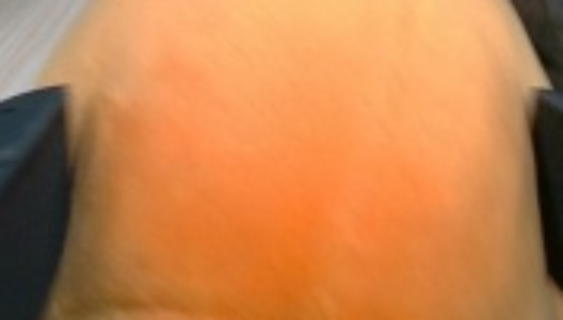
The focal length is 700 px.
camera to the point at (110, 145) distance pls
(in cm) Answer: The camera is 8.7 cm from the point at (110, 145).
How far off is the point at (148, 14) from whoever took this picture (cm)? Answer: Looks like 9.9 cm.
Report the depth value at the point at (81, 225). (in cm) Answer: 8.6 cm.
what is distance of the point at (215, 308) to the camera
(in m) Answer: It's 0.077 m away.
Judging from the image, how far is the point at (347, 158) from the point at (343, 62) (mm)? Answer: Around 16 mm, point to point.
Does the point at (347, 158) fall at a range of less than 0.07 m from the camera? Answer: Nope.
